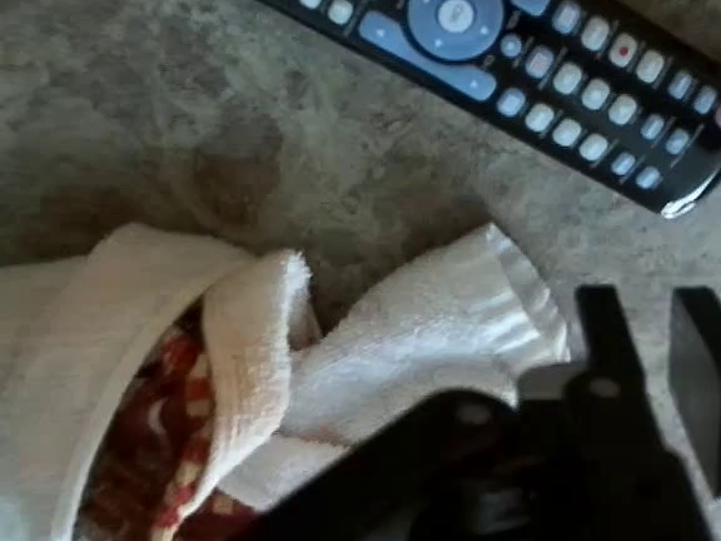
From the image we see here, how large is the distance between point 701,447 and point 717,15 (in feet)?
0.550

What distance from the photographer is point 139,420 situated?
0.947ft

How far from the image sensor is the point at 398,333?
0.300m

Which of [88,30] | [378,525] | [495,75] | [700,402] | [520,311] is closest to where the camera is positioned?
[378,525]

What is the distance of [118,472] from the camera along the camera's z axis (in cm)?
29.5

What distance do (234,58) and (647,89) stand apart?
0.397 ft

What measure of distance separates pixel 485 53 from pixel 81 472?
0.554 ft

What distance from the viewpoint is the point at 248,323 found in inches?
10.28

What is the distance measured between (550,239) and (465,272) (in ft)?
0.122

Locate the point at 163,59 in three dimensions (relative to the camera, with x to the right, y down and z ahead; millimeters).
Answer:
(-57, -62, 278)

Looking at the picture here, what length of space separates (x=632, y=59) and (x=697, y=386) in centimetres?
12.6

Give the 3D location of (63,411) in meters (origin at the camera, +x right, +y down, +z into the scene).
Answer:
(-0.086, 0.041, 0.288)

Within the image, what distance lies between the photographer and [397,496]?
0.106m

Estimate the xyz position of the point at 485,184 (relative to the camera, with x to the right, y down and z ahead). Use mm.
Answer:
(41, -28, 297)

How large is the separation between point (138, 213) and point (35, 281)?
3.7 centimetres

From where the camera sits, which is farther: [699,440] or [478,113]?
[478,113]

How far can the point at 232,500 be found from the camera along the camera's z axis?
325 millimetres

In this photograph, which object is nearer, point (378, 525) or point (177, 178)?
point (378, 525)

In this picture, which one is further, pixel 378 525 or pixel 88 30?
pixel 88 30

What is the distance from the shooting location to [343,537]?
0.327ft

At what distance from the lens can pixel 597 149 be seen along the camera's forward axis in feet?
0.850

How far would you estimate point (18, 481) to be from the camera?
293 mm

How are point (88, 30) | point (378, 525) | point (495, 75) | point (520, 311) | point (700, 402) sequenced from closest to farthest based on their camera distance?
point (378, 525) → point (700, 402) → point (495, 75) → point (88, 30) → point (520, 311)
